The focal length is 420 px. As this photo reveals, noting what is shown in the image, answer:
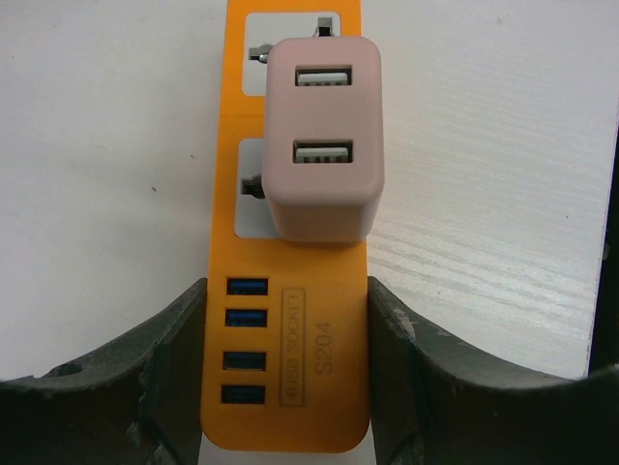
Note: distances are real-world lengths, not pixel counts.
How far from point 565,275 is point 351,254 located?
85 millimetres

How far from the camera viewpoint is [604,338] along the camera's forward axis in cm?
14.8

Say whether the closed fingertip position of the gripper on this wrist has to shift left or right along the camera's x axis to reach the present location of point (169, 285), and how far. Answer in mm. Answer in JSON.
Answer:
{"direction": "left", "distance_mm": 46}

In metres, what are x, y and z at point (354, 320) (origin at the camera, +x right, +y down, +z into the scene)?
(0.013, 0.026, 0.122)

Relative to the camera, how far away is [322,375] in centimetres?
11.9

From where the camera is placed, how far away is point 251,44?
146 millimetres

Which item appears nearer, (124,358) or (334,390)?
(124,358)

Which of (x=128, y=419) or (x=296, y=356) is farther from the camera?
(x=296, y=356)

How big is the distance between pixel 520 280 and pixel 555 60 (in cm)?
9.4

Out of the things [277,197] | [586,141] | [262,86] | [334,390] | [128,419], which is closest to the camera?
[128,419]

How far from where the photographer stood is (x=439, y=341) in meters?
0.09

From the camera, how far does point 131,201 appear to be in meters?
0.17

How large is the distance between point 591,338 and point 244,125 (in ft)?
0.46

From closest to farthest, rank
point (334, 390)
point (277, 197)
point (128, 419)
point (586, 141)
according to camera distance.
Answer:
point (128, 419)
point (277, 197)
point (334, 390)
point (586, 141)

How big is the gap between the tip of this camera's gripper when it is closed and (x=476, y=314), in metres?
0.07

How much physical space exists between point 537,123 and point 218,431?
0.16m

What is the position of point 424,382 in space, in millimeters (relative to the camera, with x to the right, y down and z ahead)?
(21, 27, 77)

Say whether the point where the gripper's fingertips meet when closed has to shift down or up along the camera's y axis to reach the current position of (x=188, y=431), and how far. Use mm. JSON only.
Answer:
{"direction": "down", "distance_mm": 30}

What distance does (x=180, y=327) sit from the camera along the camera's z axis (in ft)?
0.32

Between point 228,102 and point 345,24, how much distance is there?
50 millimetres

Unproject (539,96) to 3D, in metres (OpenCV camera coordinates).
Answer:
(0.093, -0.055, 0.172)

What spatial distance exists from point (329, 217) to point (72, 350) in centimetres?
12.3

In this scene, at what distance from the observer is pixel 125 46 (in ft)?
0.61

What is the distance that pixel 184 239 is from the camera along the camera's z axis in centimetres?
16.3

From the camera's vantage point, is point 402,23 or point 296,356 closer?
point 296,356

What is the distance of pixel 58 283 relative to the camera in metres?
0.16

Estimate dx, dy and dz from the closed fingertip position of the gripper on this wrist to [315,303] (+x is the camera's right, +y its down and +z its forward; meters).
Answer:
(0.009, 0.002, -0.026)
